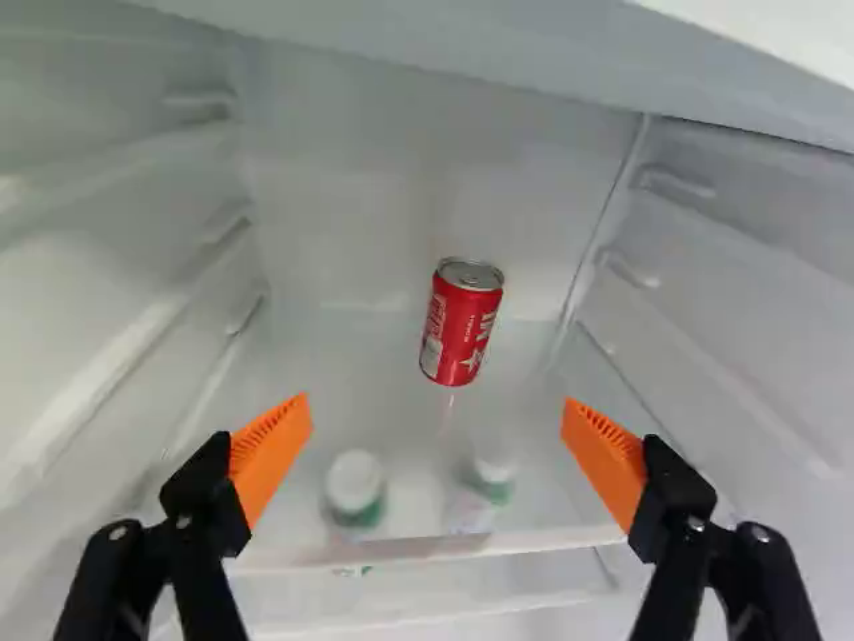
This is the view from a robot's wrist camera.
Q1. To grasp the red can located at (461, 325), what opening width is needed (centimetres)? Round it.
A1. 5 cm

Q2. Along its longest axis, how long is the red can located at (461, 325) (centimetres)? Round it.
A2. It's 11 cm long.

